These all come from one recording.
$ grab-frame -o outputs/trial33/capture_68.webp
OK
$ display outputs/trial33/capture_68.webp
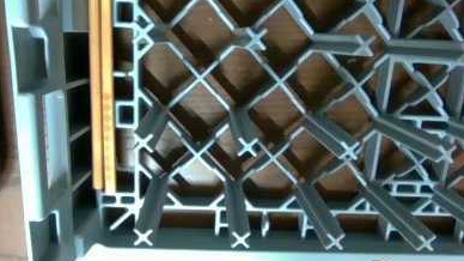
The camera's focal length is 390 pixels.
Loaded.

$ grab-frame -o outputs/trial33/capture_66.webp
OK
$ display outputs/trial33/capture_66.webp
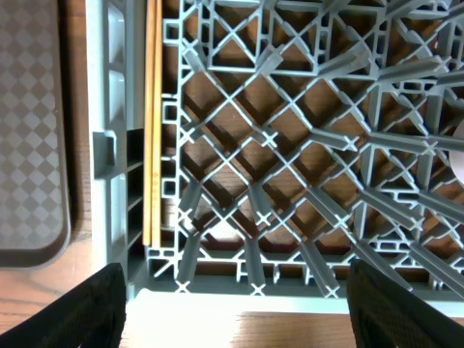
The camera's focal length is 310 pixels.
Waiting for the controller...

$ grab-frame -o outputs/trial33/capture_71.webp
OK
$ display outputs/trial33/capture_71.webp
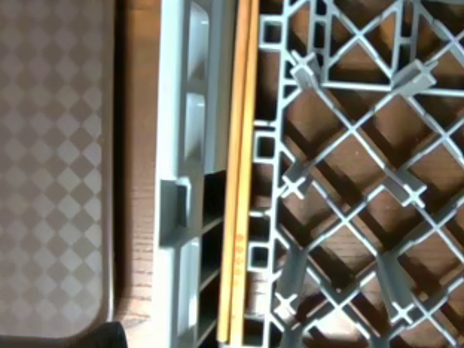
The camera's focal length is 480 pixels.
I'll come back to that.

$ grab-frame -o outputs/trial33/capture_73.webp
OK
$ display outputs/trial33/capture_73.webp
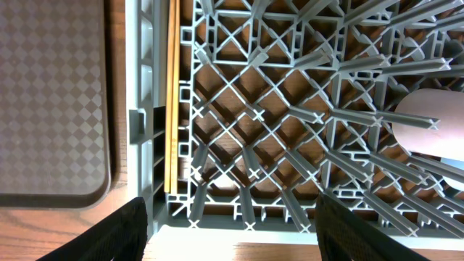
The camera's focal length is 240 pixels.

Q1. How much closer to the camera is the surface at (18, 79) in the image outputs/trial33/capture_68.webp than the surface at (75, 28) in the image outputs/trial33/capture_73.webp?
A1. 9.8 centimetres.

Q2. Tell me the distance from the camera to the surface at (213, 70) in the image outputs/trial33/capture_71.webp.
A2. Approximately 25.2 centimetres.

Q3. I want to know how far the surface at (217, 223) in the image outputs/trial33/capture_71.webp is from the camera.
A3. Approximately 28.9 centimetres.

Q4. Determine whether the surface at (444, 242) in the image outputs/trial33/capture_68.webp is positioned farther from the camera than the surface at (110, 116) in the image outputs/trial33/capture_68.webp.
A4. Yes.

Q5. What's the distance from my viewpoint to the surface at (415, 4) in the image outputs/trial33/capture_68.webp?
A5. Approximately 27.0 centimetres.

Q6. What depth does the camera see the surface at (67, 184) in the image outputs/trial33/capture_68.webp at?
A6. Approximately 22.7 centimetres.

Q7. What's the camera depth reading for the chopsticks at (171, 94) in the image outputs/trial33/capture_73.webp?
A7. Approximately 26.5 centimetres.

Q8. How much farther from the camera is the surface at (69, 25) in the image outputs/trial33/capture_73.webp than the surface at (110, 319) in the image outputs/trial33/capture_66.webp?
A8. 19.0 centimetres.

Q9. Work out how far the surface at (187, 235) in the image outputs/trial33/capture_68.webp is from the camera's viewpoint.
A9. Approximately 29.6 centimetres.

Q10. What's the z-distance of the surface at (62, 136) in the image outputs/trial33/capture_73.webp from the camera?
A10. Approximately 29.6 centimetres.

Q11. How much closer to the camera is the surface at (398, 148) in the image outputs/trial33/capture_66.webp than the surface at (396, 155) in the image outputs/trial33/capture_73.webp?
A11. 6.0 centimetres.

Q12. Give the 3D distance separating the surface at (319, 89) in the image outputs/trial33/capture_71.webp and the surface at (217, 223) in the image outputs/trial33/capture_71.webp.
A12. Approximately 9.8 centimetres.

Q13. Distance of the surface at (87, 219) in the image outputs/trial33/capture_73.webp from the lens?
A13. Approximately 31.9 centimetres.

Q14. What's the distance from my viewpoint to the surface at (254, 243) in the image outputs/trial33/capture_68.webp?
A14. Approximately 29.1 centimetres.

